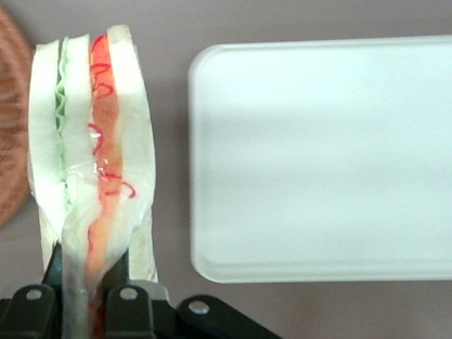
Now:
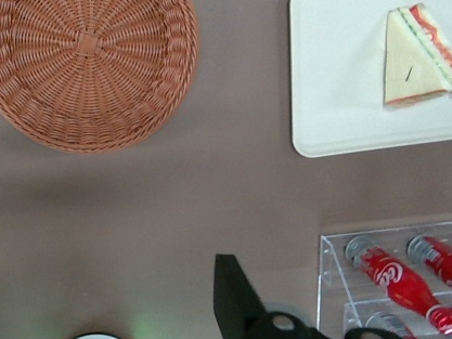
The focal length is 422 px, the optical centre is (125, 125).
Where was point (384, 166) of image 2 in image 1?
[324, 301]
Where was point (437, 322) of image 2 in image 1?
out of view
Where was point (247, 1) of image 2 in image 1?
hidden
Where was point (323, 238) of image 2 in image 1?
out of view
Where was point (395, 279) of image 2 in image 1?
out of view
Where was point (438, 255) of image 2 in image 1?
out of view
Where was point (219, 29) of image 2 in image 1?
hidden
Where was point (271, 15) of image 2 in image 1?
[168, 89]
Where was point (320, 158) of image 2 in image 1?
[234, 282]
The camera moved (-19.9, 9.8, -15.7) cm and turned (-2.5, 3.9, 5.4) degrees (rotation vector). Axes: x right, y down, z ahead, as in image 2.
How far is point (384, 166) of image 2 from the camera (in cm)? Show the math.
Match in image 1: (324, 301)
Lens distortion: small
Without the rotation = (324, 301) rotated by (2.5, -3.9, -5.4) degrees = (301, 258)
Parallax in y = 258 - 166 = 92 px
Pixels from centre = 258 - 125 = 133 px
Depth = (focal length * move down - pixels from centre * move ahead) / parallax = (422 * 9.8 - 133 * (-15.7)) / 92 = (4135.6 - (-2088.1)) / 92 = 6223.7 / 92 = 67.6 cm
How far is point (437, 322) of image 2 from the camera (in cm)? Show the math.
Match in image 1: out of view, so can't triangulate
Depth ~ 52.7 cm
